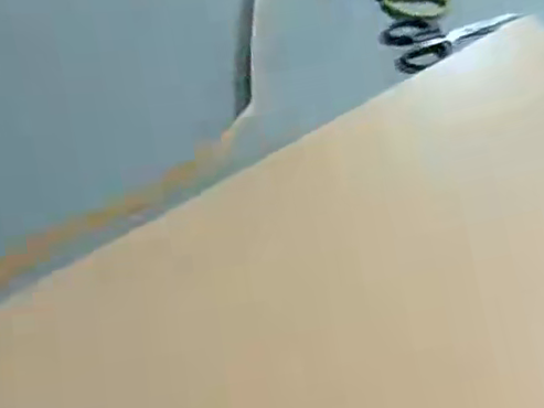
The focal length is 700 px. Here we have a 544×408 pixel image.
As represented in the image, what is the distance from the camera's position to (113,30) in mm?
1651

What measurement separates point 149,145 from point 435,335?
3.817 feet

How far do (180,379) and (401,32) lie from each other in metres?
0.533

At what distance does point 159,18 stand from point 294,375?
125.9 cm

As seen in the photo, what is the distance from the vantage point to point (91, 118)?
161.8cm

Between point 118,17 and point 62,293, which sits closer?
point 62,293

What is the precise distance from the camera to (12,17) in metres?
1.478

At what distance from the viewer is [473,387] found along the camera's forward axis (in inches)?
25.44

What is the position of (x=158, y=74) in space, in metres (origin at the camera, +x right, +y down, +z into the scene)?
(-0.273, -0.315, 1.728)

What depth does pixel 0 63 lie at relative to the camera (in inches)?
58.58

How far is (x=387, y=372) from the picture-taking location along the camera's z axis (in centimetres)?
66.9

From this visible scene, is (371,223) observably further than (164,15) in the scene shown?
No

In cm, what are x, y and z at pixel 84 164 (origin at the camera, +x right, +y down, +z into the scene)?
(-41.7, -8.9, 161.7)

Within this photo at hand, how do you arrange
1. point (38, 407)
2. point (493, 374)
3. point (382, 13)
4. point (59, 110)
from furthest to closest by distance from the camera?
1. point (59, 110)
2. point (382, 13)
3. point (493, 374)
4. point (38, 407)

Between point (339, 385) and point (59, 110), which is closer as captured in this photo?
point (339, 385)

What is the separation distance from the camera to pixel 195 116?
1.794 meters

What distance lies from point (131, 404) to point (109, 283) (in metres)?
0.101

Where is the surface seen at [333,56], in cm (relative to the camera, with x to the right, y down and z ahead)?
(8.3, -19.7, 93.1)

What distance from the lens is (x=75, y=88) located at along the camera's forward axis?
1.603 meters

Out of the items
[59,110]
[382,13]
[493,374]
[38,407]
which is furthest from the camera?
[59,110]

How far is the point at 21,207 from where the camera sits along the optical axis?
1487 mm

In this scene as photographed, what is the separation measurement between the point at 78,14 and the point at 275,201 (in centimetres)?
109.3

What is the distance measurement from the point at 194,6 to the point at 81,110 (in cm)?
37.7
